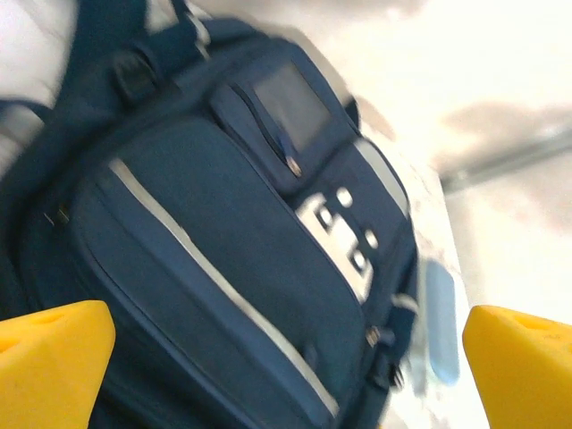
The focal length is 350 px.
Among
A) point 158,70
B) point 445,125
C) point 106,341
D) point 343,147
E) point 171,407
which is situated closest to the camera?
point 106,341

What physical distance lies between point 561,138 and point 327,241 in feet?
1.874

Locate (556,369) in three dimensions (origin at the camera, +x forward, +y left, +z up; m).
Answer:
(0.064, -0.050, -0.029)

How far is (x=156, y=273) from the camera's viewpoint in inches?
8.12

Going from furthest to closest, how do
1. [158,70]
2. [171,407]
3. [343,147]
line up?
[343,147] > [158,70] > [171,407]

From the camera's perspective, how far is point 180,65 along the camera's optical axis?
0.926 ft

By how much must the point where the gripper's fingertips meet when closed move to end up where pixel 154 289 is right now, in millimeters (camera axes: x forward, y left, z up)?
(107, 77, -14)

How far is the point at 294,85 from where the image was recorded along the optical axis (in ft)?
1.241

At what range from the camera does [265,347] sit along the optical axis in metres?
0.236

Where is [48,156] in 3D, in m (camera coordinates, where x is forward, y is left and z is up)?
(0.190, 0.129, 0.031)

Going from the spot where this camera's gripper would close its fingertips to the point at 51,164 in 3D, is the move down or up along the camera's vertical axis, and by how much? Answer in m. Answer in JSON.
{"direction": "up", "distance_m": 0.057}

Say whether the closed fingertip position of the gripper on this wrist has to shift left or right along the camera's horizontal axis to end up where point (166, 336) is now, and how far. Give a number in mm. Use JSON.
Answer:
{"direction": "left", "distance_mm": 68}

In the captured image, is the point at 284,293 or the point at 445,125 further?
the point at 445,125

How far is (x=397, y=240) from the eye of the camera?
41.3 cm

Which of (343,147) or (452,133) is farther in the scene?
(452,133)

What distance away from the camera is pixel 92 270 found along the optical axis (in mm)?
184

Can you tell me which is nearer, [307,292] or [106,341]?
[106,341]

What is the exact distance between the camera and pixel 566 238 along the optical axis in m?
0.607

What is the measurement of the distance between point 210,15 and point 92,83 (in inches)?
9.47

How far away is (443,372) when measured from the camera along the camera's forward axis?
1.460ft

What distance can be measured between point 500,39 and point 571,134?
0.311 metres

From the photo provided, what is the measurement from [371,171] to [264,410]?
287mm

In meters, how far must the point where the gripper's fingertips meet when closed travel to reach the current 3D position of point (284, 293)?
0.176

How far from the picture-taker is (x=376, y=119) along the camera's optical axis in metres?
0.596

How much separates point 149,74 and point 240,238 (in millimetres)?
138

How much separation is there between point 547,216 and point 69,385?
0.773 meters

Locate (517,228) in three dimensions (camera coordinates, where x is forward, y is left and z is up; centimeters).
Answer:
(66.9, -45.0, -3.0)
